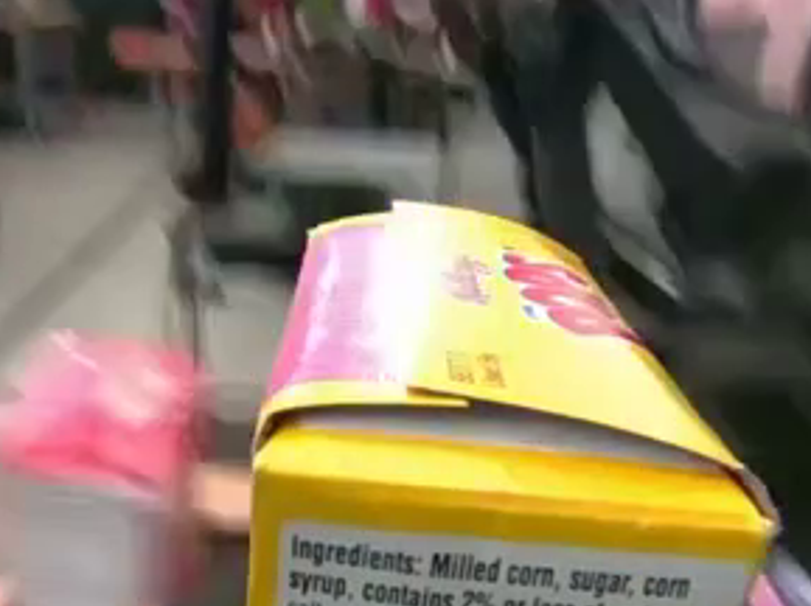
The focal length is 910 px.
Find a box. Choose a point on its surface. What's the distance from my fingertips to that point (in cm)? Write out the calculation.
Where the fingertips would meet: at (432, 597), depth ≈ 11.0 cm
Box: at (495, 598), depth ≈ 7.3 cm
Forward = object depth − fingertip depth = 7.3 − 11.0 = -3.7 cm
Right of the fingertips ≈ 0.2 cm
Down from the fingertips ≈ -0.6 cm
Straight-line distance = √(forward² + right² + down²) = √((-3.7)² + 0.2² + (-0.6)²) = 3.8 cm
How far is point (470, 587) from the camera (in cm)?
7.2
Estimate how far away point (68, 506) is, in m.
0.208
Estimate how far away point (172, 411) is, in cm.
22.8
